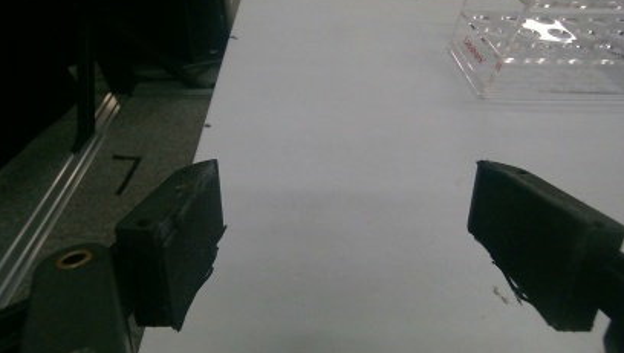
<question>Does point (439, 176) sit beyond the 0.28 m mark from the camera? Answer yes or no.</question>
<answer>no</answer>
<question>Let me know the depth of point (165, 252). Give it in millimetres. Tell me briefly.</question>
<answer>The estimated depth of point (165, 252) from the camera is 64 mm.</answer>
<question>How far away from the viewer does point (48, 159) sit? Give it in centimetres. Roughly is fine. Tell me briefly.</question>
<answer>Measured from the camera, point (48, 159) is 108 cm away.</answer>
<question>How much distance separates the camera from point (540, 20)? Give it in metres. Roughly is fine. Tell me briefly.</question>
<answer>The distance from the camera to point (540, 20) is 0.22 m.</answer>
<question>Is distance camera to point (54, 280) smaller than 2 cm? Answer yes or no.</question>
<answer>no</answer>
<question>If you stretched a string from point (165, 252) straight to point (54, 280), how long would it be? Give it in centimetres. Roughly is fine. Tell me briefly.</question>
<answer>The distance of point (165, 252) from point (54, 280) is about 2 cm.</answer>
